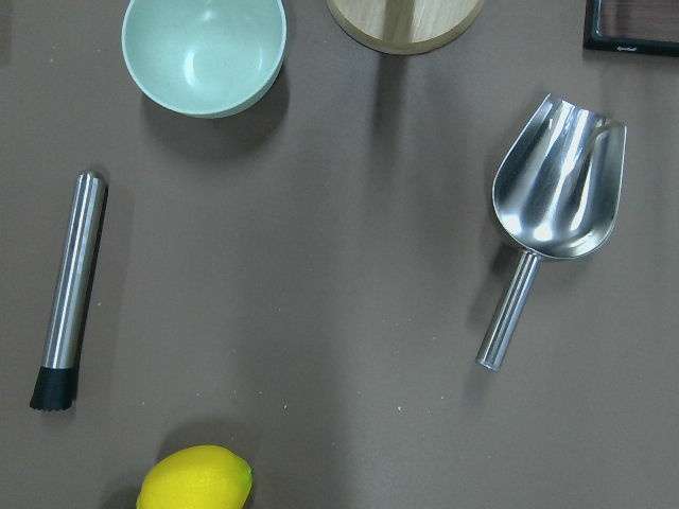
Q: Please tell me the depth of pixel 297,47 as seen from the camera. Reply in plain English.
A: 44.7 centimeters from the camera.
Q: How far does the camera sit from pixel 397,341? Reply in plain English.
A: Somewhere near 42.2 centimeters.
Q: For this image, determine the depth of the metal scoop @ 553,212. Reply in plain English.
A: Roughly 39.8 centimeters from the viewpoint.
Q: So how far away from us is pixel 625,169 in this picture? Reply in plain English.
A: Close to 42.2 centimeters.
